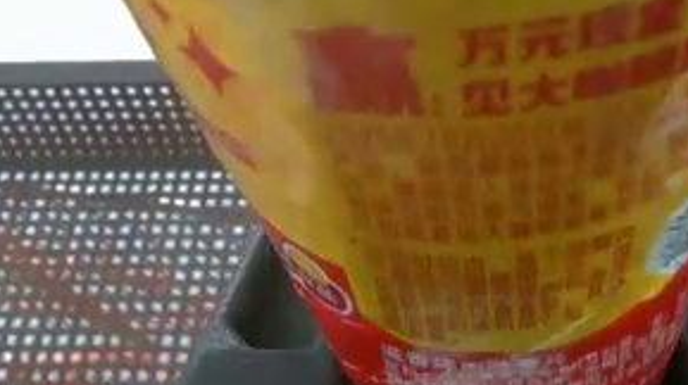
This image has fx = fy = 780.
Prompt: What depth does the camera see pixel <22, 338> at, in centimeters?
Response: 49.9

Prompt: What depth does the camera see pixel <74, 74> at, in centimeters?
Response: 50.8

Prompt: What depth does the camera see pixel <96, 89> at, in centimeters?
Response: 50.7

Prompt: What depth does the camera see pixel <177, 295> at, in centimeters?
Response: 50.6

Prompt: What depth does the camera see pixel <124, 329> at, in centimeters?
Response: 49.9

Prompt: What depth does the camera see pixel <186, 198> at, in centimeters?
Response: 53.6

